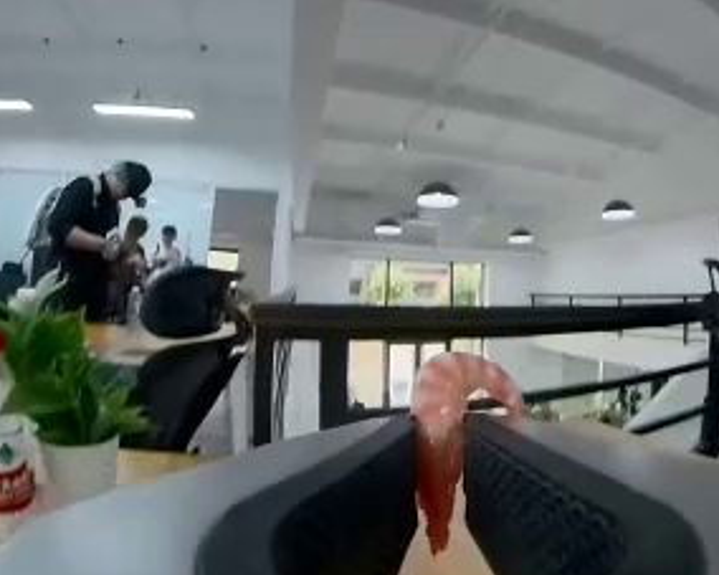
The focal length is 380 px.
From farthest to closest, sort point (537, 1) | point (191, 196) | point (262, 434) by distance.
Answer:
point (191, 196) → point (537, 1) → point (262, 434)

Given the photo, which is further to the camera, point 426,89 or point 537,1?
point 426,89

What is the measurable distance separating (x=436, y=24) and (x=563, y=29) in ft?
4.591

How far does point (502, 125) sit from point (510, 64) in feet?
4.903

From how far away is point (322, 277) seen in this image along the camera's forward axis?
24.045ft

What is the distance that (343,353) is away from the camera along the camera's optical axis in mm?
855

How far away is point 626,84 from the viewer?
12.447ft

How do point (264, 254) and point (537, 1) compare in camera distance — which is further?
point (264, 254)

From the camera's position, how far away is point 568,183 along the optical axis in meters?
6.954

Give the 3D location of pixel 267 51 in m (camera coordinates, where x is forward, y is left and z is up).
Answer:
(4.186, 1.227, 2.814)

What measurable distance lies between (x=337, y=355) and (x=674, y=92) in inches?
220.97

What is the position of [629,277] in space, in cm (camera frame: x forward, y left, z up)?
(605.2, -499.3, 7.4)

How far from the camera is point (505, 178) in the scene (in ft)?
23.067

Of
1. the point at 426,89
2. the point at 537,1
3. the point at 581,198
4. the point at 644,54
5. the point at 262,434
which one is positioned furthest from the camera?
the point at 581,198

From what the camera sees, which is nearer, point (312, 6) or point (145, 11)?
point (312, 6)

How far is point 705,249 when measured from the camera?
4.741 meters

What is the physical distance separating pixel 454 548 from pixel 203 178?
6104 mm

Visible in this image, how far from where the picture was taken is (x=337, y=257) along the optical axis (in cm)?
737.9

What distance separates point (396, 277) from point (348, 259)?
3.227ft

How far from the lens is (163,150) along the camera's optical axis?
215.41 inches

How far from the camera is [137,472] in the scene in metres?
0.594

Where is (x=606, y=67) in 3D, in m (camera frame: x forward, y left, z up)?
(3.372, -2.795, 2.542)

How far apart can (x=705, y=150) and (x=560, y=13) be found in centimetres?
411.0
